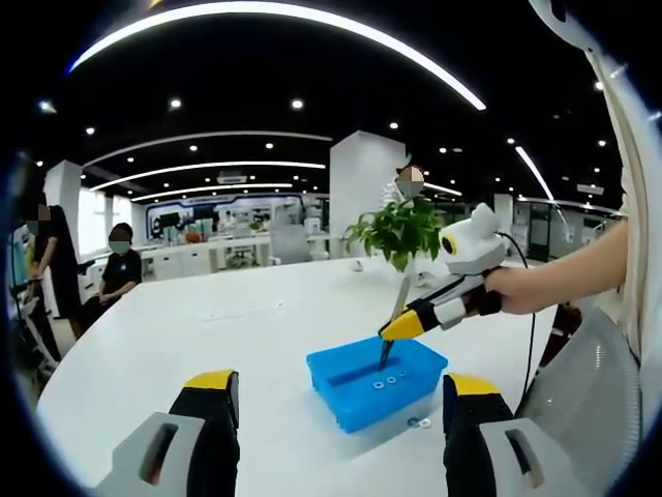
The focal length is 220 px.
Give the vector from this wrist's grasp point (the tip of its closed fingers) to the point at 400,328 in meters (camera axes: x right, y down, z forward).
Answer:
(0.059, 0.008, 0.113)

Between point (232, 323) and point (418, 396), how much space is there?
44.3 centimetres

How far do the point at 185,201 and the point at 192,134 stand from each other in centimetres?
235.2

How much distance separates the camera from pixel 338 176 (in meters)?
3.553

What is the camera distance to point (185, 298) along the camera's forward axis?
614 millimetres

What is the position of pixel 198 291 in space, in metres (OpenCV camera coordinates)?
(-0.555, 0.087, 0.697)

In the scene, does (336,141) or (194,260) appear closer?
(194,260)

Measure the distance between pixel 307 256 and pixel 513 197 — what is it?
537.0cm

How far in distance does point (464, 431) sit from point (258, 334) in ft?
1.500

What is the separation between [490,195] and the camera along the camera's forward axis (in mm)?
4152

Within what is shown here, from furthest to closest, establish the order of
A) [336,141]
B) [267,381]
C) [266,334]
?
[336,141] > [266,334] > [267,381]

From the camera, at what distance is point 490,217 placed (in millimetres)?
206

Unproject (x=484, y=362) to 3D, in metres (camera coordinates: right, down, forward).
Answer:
(0.256, 0.171, 0.311)

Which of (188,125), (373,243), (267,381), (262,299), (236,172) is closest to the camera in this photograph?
(267,381)

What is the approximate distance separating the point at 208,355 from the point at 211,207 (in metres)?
5.262

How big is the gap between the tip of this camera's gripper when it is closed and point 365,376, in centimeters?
22.6

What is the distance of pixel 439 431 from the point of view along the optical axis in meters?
0.193

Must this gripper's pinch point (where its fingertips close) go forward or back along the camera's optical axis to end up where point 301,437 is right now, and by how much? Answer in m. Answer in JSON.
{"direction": "forward", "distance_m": 0.081}

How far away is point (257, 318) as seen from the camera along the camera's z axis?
20.40 inches

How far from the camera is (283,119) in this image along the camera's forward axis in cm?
285.0

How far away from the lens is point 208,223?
14.300ft

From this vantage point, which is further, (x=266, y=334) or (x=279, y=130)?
(x=279, y=130)

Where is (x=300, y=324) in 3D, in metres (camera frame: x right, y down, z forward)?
(-0.101, 0.131, 0.495)

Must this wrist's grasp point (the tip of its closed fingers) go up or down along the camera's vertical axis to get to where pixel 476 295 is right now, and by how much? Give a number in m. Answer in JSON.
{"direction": "up", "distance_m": 0.028}

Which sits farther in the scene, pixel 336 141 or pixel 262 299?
pixel 336 141

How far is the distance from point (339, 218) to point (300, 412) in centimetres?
353.6

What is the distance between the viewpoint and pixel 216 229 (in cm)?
452.8
